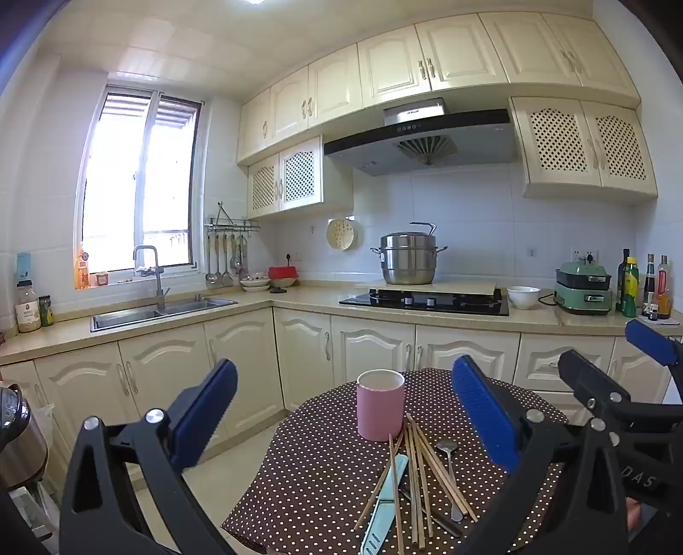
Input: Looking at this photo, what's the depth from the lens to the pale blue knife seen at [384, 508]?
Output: 0.229 m.
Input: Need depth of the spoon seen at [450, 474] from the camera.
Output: 0.276 m.
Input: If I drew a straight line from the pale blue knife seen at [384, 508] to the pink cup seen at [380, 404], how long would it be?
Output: 0.168 m.
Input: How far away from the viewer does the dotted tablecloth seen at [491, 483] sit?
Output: 0.243 m.
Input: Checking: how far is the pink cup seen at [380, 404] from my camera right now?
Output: 0.373 m.
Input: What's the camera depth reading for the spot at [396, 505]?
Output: 0.227 m.
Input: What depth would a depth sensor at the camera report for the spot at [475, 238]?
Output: 1.235 m.
